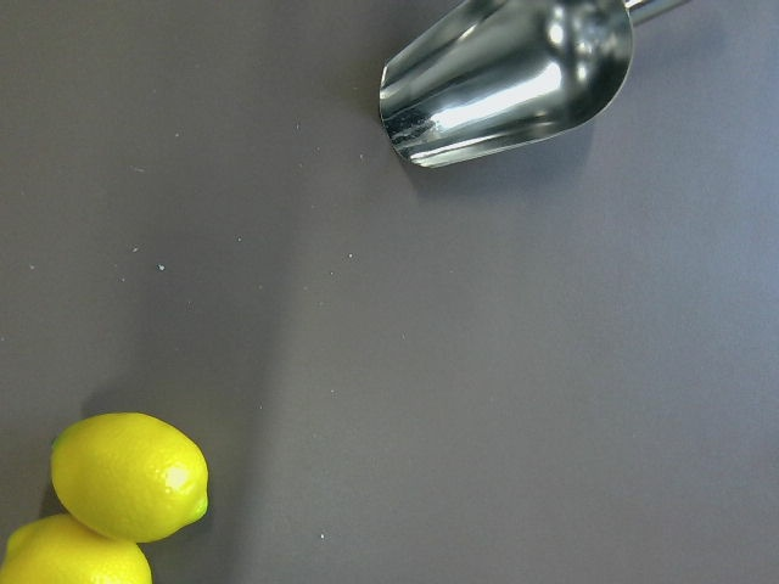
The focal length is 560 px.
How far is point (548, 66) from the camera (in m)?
0.336
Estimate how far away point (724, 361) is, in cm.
37.1
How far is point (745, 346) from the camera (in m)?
0.371
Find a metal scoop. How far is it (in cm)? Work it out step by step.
Position in the image: (506, 73)
Endpoints: (380, 103), (632, 36)
Apparent size = sqrt((632 - 380)**2 + (103 - 36)**2) = 261 px
Physical size ~ 15.0 cm
Distance = focal length * physical size / apparent size = 560 * 15.0 / 261 = 32.2 cm
